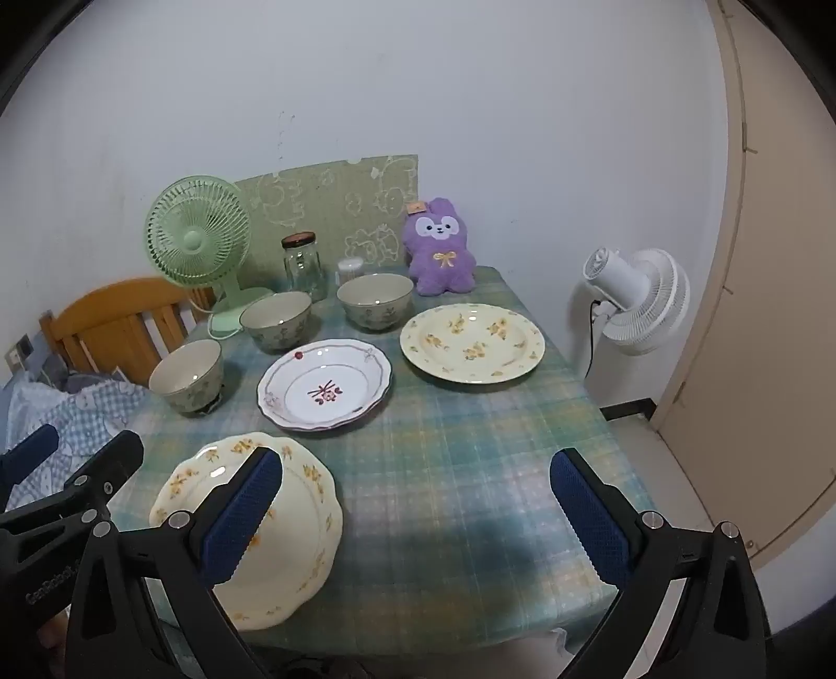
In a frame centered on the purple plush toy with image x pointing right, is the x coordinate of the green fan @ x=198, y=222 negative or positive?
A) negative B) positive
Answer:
A)
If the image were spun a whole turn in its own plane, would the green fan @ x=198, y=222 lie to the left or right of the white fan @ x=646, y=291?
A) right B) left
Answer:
B)
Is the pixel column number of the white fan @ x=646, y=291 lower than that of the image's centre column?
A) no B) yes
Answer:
A)
